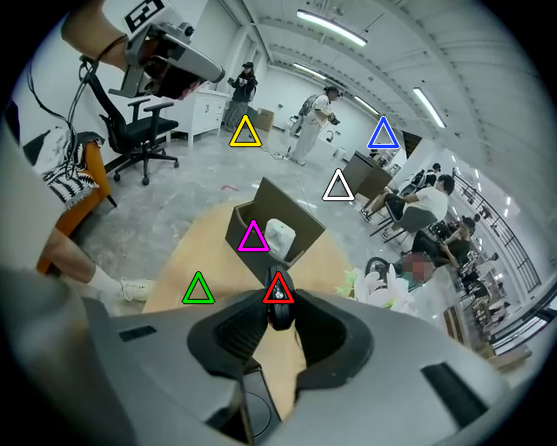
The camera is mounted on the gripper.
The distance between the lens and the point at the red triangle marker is 8.4 cm.
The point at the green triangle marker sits 22.0 cm from the camera.
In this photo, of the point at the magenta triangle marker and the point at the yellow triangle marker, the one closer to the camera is the point at the magenta triangle marker.
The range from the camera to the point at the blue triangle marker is 421.3 cm.
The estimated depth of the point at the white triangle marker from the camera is 249.3 cm.
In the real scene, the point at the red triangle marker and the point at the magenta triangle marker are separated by 17.3 cm, point to point.
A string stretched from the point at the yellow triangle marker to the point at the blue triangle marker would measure 583.0 cm.
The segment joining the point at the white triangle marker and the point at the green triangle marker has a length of 279.0 cm.
